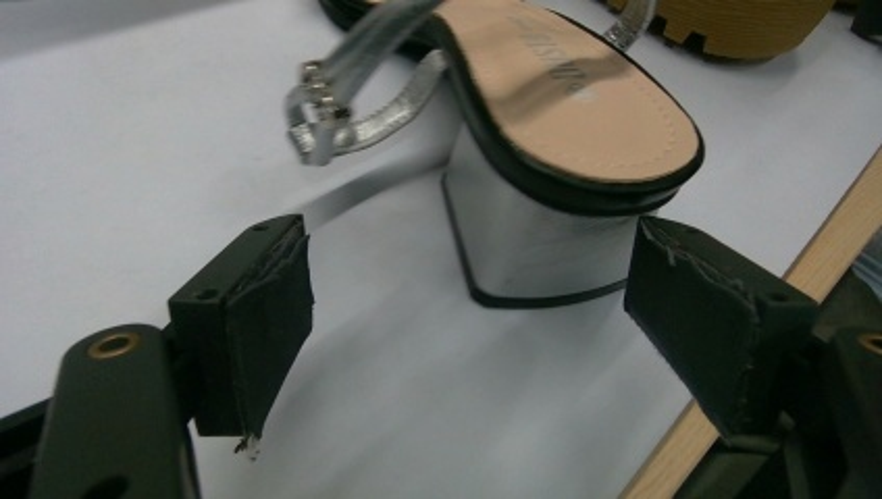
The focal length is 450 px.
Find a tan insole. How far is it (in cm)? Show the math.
Pixel: (583, 111)
Edge pixels: (451, 31), (681, 166)
Apparent span = √((681 - 451)² + (166 - 31)²) = 267 px
True span ≈ 7.0 cm
Distance = focal length × true span / apparent span = 450 × 7.0 / 267 = 11.8 cm
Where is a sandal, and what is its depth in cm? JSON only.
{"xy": [579, 148], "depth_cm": 9.9}
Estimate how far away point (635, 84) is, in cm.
11.8
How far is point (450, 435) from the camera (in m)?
0.11
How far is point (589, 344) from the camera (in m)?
0.13
